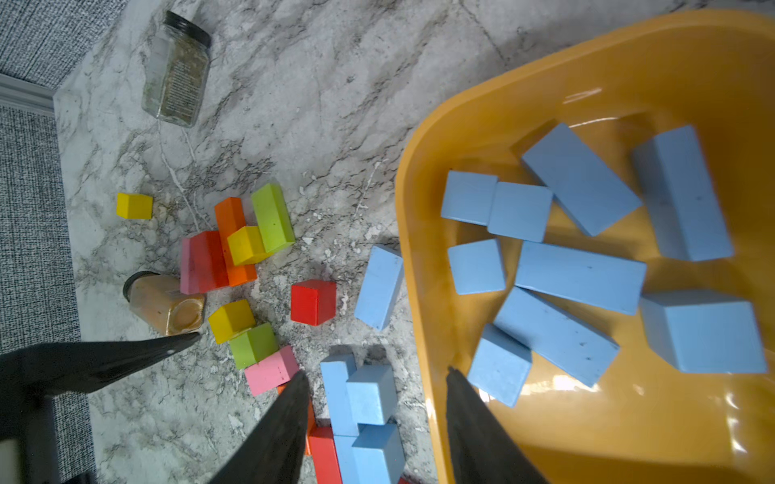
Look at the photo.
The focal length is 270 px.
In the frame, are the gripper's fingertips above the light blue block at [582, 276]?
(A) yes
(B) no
(B)

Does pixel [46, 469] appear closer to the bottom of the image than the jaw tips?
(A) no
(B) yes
(B)

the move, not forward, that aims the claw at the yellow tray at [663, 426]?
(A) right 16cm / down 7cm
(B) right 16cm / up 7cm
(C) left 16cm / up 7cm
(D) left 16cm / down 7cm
(A)

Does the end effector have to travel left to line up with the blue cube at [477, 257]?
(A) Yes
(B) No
(B)

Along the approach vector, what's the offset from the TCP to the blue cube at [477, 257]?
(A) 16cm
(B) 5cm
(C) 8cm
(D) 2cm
(C)

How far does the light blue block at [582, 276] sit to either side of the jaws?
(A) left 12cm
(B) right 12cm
(B)

